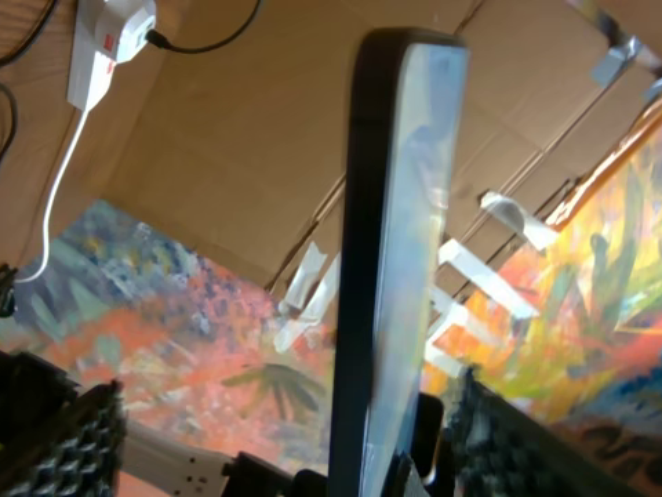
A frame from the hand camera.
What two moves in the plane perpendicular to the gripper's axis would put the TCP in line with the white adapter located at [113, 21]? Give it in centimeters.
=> 14.3 cm left, 8.0 cm up.
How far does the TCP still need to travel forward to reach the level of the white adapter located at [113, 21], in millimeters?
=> 371 mm.
